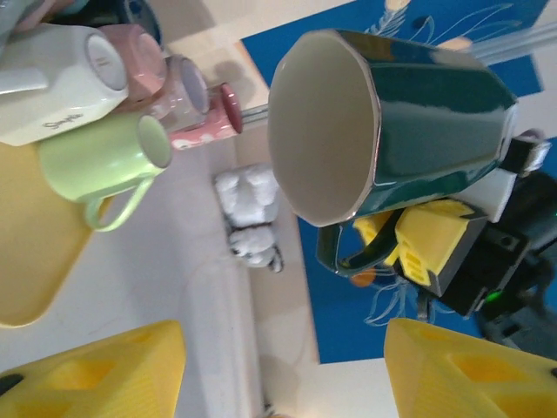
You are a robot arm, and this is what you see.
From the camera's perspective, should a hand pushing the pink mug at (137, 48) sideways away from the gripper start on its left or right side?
right
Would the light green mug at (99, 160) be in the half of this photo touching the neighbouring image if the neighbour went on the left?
yes
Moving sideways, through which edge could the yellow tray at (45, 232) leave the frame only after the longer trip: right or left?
right
